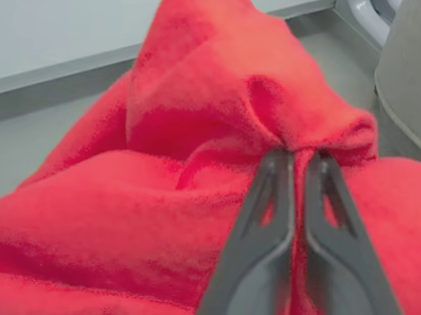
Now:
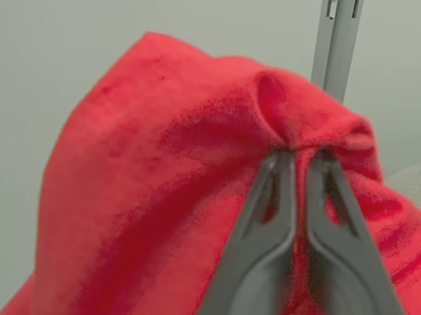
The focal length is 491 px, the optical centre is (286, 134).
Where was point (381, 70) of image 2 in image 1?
out of view
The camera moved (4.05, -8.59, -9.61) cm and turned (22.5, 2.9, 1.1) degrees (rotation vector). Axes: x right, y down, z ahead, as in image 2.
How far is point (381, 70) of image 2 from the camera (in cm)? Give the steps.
In image 1: out of view, so can't triangulate
Depth by eye ≈ 84.9 cm
